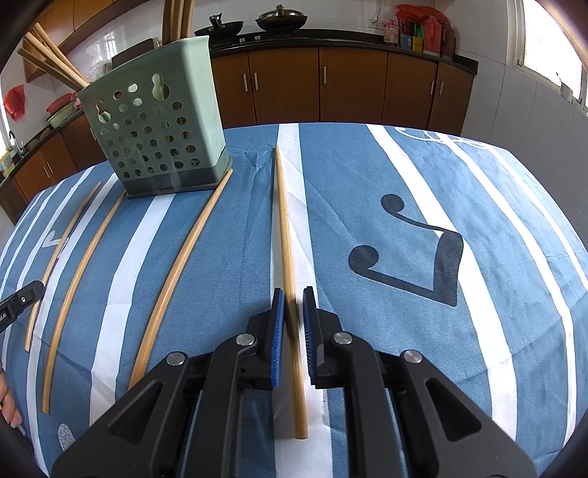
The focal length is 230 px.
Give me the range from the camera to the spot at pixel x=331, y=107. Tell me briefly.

The camera is separated from the spot at pixel x=331, y=107 by 1161 millimeters.

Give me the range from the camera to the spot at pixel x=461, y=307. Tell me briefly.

The camera is separated from the spot at pixel x=461, y=307 by 116 millimeters.

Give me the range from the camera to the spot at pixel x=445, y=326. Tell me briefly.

The camera is separated from the spot at pixel x=445, y=326 by 110 millimeters.

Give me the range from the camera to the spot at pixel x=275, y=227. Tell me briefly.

The camera is separated from the spot at pixel x=275, y=227 by 169 millimeters.

